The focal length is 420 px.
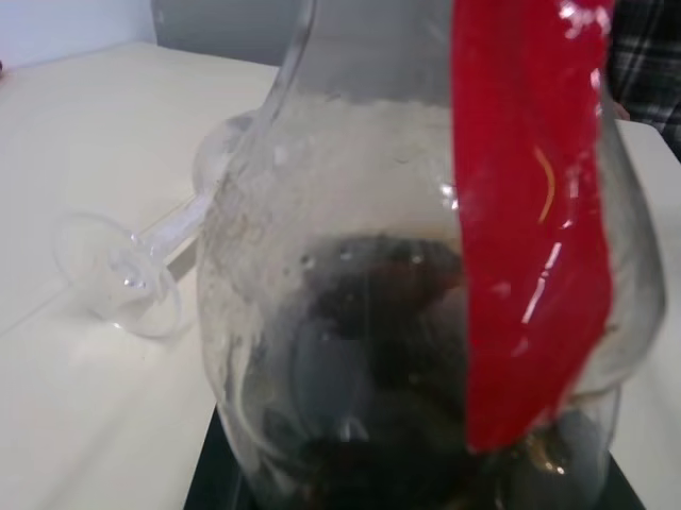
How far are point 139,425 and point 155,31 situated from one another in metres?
0.769

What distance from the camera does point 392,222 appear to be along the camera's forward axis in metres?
0.209

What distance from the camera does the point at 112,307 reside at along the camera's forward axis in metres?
0.209

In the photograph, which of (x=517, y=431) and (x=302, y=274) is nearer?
(x=517, y=431)

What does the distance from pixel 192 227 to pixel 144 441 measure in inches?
3.99

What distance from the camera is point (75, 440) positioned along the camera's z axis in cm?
15.8

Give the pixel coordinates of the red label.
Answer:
(532, 213)

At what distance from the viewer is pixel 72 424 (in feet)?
0.535

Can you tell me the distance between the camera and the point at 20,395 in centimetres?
17.2

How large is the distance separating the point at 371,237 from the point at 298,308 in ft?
0.174

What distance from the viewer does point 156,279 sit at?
18.3cm

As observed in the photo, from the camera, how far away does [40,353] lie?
19.0cm

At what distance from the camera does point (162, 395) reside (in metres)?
0.177

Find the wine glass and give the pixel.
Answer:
[138,266]

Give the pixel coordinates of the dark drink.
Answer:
[374,351]

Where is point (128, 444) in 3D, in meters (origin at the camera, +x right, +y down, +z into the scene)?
(-0.080, 0.070, 0.158)

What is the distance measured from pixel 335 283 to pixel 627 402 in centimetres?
13.2

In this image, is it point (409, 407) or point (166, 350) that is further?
point (166, 350)

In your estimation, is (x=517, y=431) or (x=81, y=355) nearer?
(x=517, y=431)

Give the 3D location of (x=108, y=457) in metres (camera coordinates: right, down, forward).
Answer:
(-0.085, 0.073, 0.154)
